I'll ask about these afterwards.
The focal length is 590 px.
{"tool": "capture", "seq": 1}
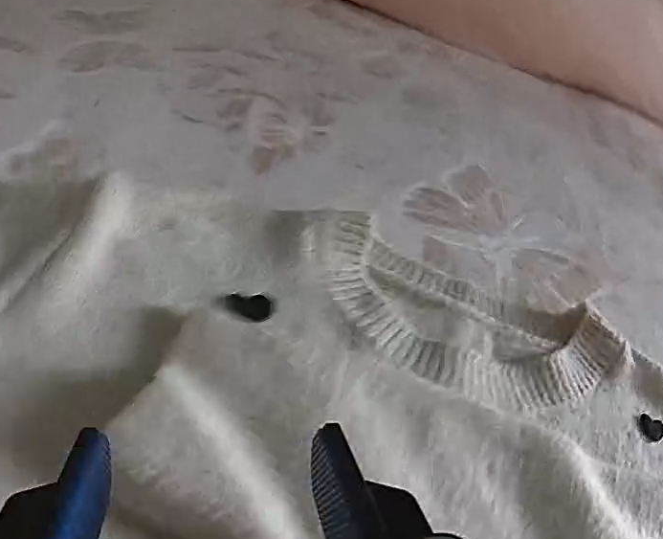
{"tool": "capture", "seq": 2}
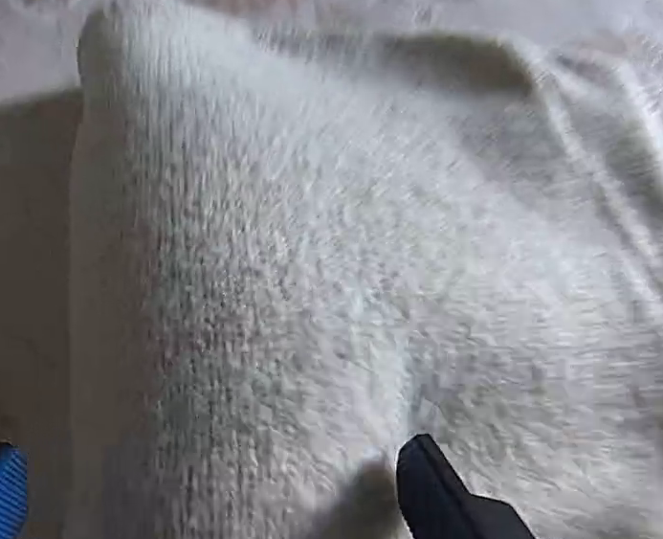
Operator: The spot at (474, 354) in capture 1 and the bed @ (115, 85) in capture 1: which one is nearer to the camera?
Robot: the spot at (474, 354) in capture 1
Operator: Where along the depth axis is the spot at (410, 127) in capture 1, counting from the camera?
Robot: approx. 437mm
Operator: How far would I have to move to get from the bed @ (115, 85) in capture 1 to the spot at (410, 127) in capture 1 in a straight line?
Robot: approx. 217mm
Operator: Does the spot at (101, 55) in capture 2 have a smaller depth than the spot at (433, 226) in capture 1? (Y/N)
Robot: Y
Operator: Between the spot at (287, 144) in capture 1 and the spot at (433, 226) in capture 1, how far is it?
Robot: approx. 103mm
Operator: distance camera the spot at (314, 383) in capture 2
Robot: approx. 122mm
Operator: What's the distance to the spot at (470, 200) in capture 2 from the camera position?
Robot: approx. 170mm
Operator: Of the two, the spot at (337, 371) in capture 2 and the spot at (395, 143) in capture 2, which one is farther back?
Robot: the spot at (395, 143) in capture 2
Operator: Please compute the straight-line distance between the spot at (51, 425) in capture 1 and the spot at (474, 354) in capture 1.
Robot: approx. 191mm
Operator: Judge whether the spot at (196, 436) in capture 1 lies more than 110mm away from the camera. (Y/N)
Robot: Y
